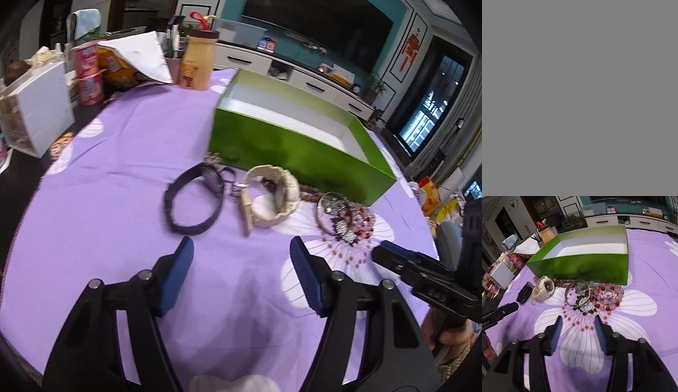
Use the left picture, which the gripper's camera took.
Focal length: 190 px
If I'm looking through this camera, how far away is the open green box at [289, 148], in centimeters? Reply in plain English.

The depth at the open green box at [289, 148] is 20.0 centimetres.

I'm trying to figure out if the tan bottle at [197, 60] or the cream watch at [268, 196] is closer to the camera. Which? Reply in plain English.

Of the two, the tan bottle at [197, 60] and the cream watch at [268, 196], the one nearest the camera is the cream watch.

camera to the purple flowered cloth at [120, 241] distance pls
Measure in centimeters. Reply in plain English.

The distance from the camera to the purple flowered cloth at [120, 241] is 13.6 centimetres.

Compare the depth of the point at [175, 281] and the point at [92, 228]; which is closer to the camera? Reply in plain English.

Weighing the point at [175, 281] against the point at [92, 228] for camera distance, the nearer is the point at [175, 281].

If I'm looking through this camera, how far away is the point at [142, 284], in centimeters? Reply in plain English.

The z-distance from the camera to the point at [142, 284] is 6.6 centimetres.

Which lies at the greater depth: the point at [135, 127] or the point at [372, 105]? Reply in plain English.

Between the point at [372, 105] and the point at [135, 127], the one that lies farther from the camera is the point at [372, 105].

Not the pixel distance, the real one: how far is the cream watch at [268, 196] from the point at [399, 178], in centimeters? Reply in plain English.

The actual distance between the cream watch at [268, 196] and the point at [399, 178] is close to 48.3 centimetres.

